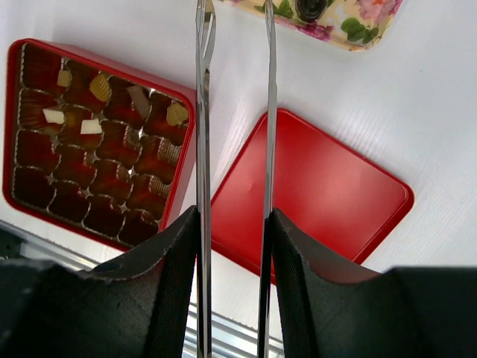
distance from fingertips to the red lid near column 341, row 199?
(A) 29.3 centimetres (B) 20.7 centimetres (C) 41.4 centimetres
B
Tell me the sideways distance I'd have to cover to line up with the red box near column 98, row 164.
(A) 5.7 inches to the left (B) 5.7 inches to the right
A
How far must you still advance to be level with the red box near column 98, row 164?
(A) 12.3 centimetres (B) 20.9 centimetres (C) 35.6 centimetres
A
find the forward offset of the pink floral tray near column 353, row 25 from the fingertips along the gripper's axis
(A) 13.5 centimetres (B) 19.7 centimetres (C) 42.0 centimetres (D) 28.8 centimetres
B
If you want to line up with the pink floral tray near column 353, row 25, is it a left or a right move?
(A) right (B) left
A
